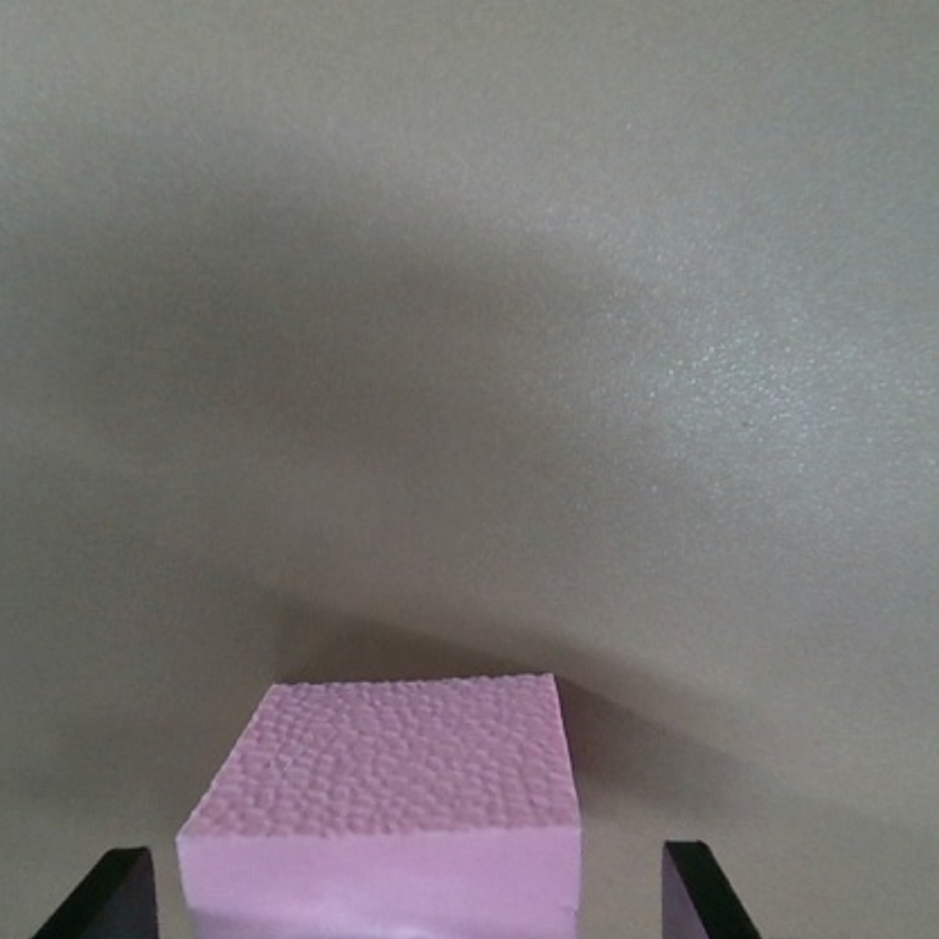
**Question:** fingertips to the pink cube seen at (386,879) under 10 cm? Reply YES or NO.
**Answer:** YES.

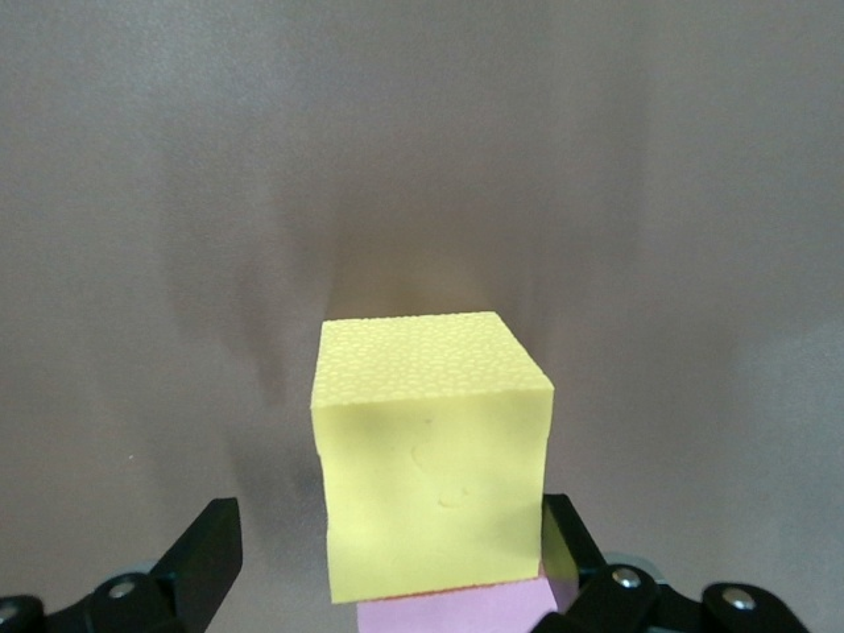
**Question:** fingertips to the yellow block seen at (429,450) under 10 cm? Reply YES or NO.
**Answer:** YES.

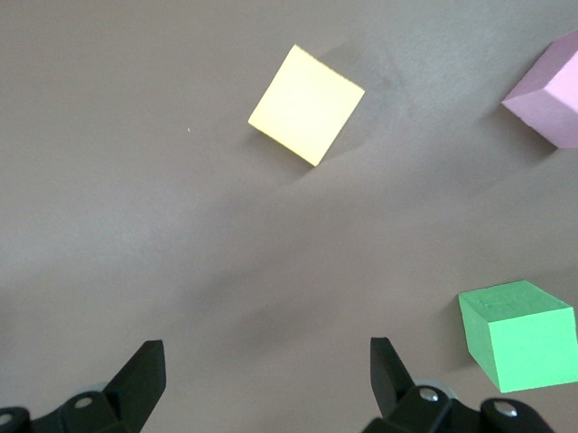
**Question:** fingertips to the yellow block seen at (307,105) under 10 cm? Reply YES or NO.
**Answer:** NO.

